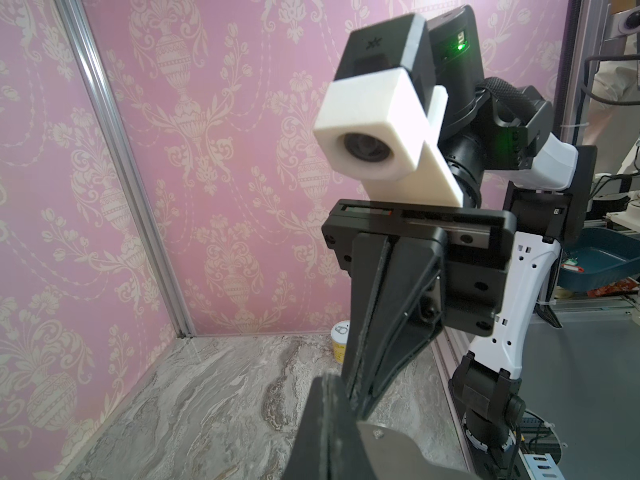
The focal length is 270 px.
The estimated depth of the spot at pixel (540, 81) from the camera is 0.52 meters.
The z-distance from the camera to the spot at pixel (531, 231) is 0.38 meters.
Looking through the camera, the spot at pixel (461, 220) is about 0.14 meters away.
